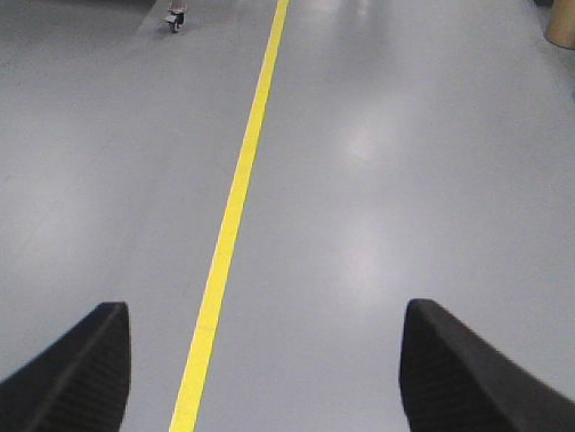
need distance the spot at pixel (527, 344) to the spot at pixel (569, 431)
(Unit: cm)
161.7 cm.
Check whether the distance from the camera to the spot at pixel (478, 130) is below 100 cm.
No.
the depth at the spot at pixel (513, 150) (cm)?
220.5 cm.
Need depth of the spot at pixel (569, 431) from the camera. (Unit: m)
0.074 m.
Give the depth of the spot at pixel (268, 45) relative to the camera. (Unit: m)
2.637 m.
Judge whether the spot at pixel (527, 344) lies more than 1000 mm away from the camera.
Yes.
